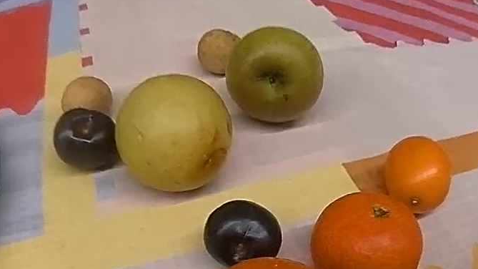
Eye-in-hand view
### i wonder if the green apple at (273, 66) is wider than 9 cm
True or false?
false

### From this vantage point, how far off is the smaller orange fruit at (416, 172) (centimetres)? No need to be exact.
approximately 18 cm

### distance the smaller orange fruit at (416, 172) and the green apple at (273, 66)
In centimetres, please. No need to be exact.
approximately 8 cm

